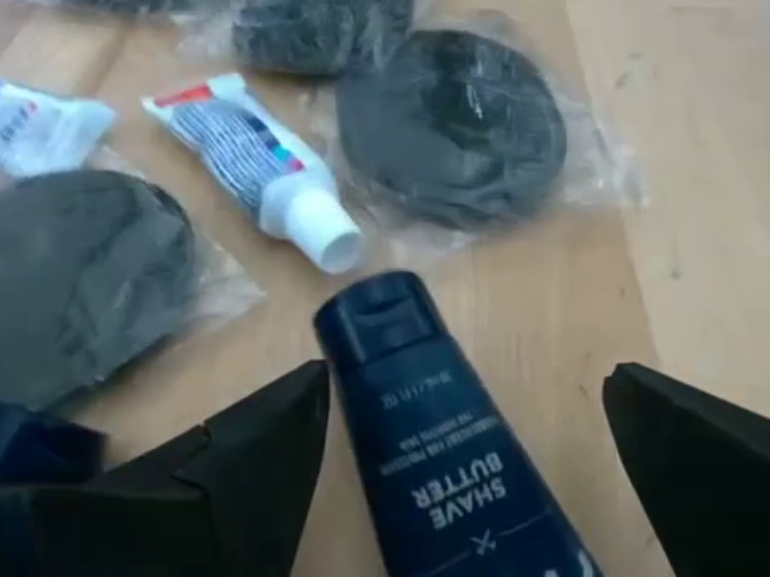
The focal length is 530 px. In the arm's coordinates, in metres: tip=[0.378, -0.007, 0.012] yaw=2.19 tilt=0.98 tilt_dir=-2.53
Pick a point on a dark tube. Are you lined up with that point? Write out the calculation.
Dark tube: pixel (437, 399)
Where the gripper would land, going straight down: (466, 383)
Gap right in the image ~ -0.006 m
Gap up in the image ~ -0.005 m
Image right, in the arm's axes = (cos(yaw), sin(yaw)) = (cos(2.19), sin(2.19)) = (-0.580, 0.814)
Image up, in the arm's axes = (-sin(yaw), cos(yaw)) = (-0.814, -0.580)
Move = gap right * image right + gap up * image up = -0.006 * (-0.580, 0.814) + (-0.005) * (-0.814, -0.580) = (0.008, -0.002) m
Target = tip + move = (0.378, -0.007) + (0.008, -0.002) = (0.386, -0.009) m
Distance to move = sqrt(0.008**2 + (-0.002)**2) = 0.008 m
Lined up (within 0.02 m)? 0.008 < 0.02, so yes
